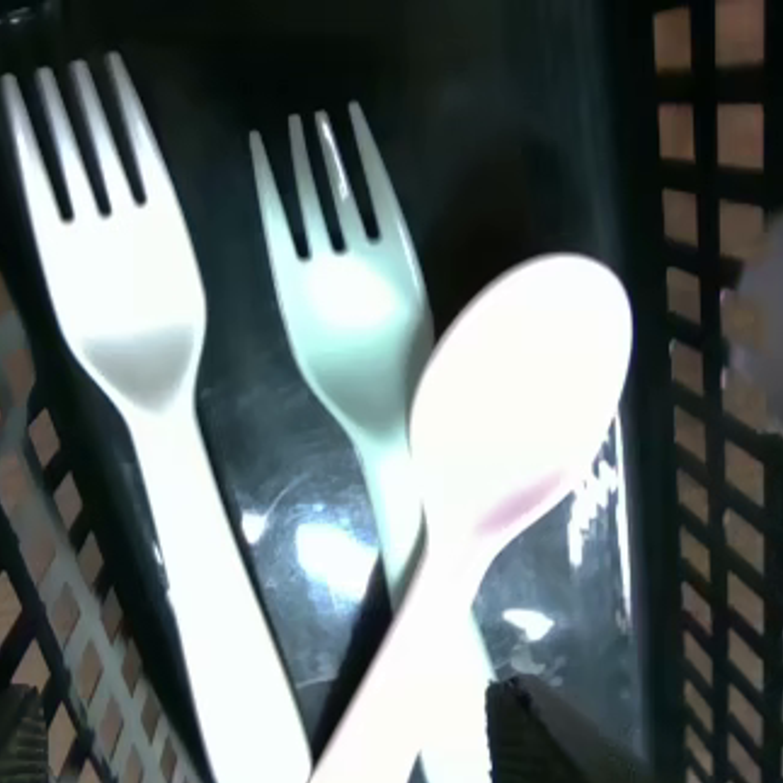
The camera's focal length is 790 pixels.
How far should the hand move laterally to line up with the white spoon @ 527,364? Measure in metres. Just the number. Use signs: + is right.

0.039

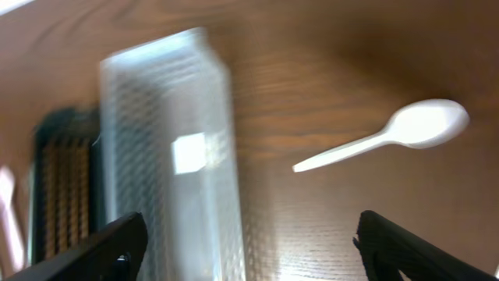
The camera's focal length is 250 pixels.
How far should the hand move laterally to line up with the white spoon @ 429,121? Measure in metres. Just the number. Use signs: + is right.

0.180

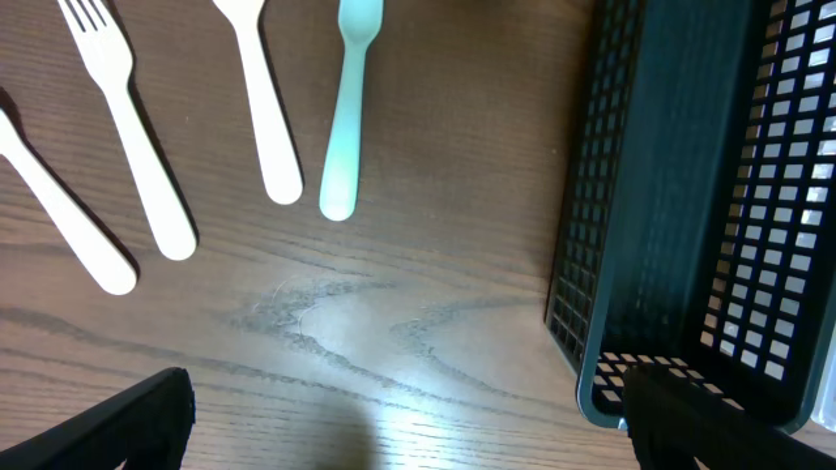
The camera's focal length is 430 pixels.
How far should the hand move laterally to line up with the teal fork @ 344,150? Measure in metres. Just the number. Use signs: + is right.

-0.047

